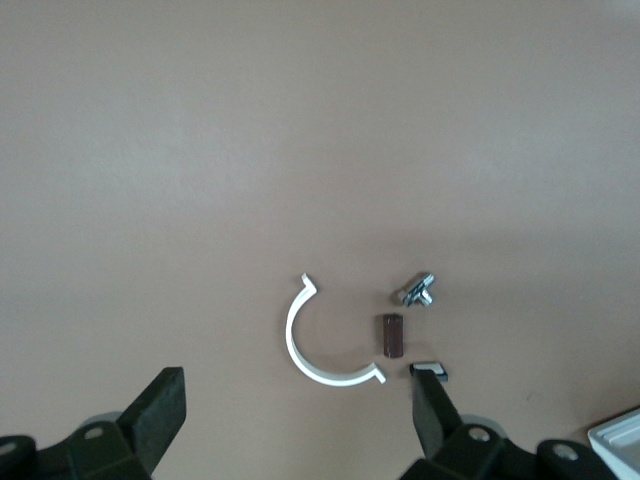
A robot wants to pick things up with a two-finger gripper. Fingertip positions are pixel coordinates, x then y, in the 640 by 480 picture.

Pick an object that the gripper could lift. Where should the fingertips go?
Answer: [[376, 334], [406, 333]]

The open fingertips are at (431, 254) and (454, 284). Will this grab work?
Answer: No

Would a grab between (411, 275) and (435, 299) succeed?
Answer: Yes

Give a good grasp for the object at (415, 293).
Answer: [[406, 278], [431, 305]]

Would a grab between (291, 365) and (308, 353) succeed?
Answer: Yes

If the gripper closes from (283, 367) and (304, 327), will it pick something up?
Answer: Yes

